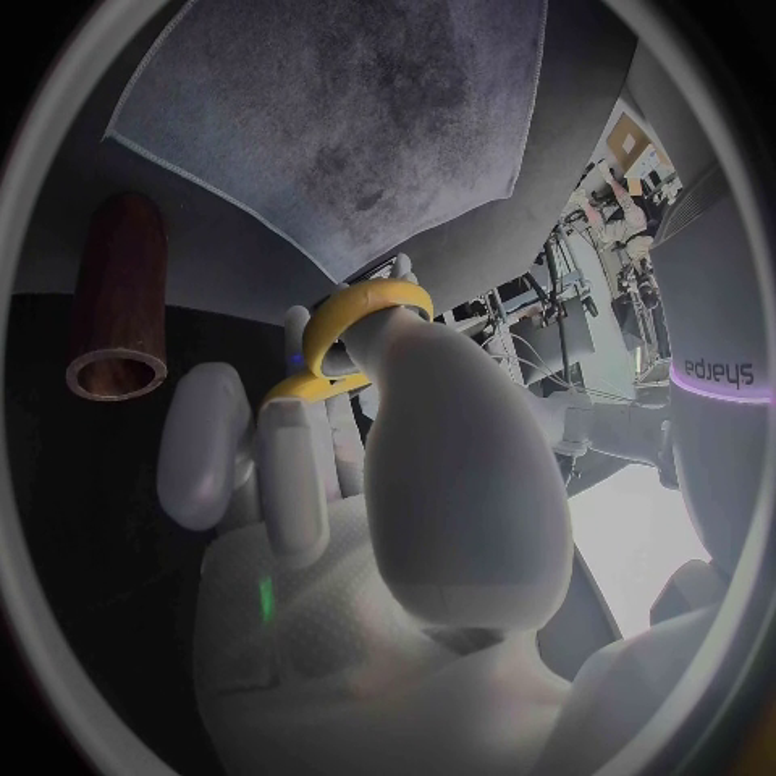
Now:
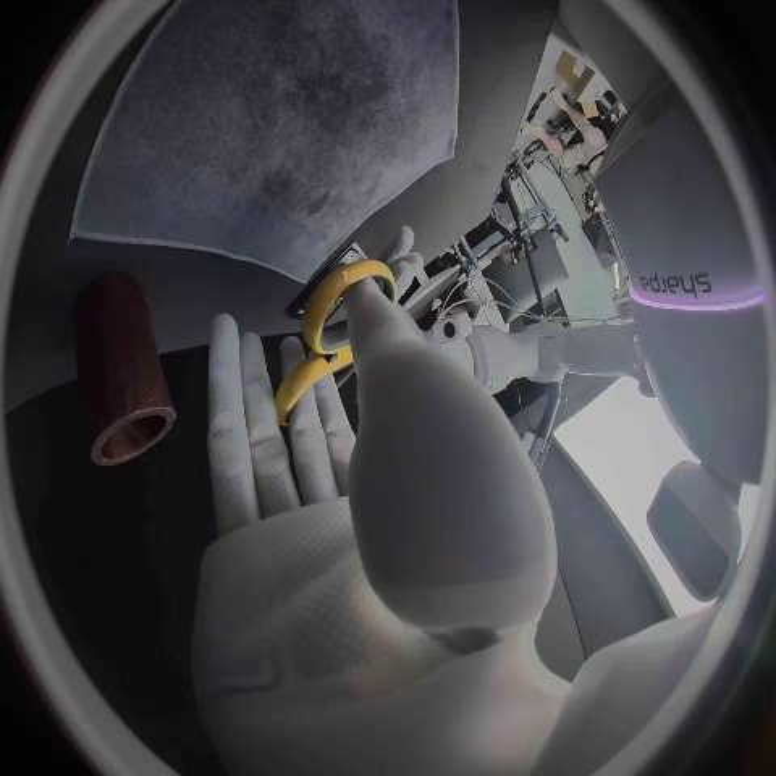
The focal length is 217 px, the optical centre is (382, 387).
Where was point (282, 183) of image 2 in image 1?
[336, 163]
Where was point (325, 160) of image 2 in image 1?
[386, 155]
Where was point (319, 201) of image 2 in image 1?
[370, 198]
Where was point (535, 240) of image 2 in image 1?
[566, 307]
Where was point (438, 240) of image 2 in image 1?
[477, 282]
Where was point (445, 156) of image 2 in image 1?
[503, 193]
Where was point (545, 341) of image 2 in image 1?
[572, 412]
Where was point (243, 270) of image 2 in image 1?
[276, 247]
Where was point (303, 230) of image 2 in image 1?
[347, 224]
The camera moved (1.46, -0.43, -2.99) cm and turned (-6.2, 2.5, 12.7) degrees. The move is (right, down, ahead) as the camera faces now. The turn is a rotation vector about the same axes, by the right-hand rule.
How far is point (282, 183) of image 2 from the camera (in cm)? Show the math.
Same point in image 1: (336, 163)
Lens distortion: too large to triangulate
Depth by eye ≈ 16.4 cm
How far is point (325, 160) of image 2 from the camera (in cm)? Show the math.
Same point in image 1: (386, 155)
Lens distortion: too large to triangulate
Depth by eye ≈ 17.3 cm
